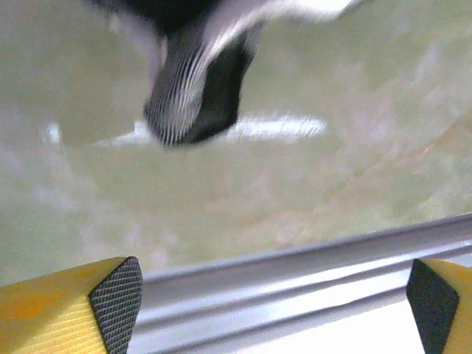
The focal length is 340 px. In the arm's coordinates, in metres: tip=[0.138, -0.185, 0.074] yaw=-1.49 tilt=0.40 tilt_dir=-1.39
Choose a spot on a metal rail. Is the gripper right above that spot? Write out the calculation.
Metal rail: at (338, 256)
Going straight down, the gripper lands at: (219, 154)
Offset right in the picture ≈ 0.073 m
Offset up in the picture ≈ -0.089 m
Picture right, in the arm's axes = (cos(yaw), sin(yaw)) = (cos(-1.49), sin(-1.49)) = (0.081, -0.997)
Picture up, in the arm's axes = (-sin(yaw), cos(yaw)) = (0.997, 0.081)
Move = offset right × picture right + offset up × picture up = 0.073 × (0.081, -0.997) + (-0.089) × (0.997, 0.081) = (-0.083, -0.080) m
New position = tip + move = (0.138, -0.185) + (-0.083, -0.080) = (0.055, -0.265) m
Distance to move = √((-0.083)² + (-0.080)²) = 0.115 m
Lined up (within 0.02 m)? 0.115 ≥ 0.02, so no
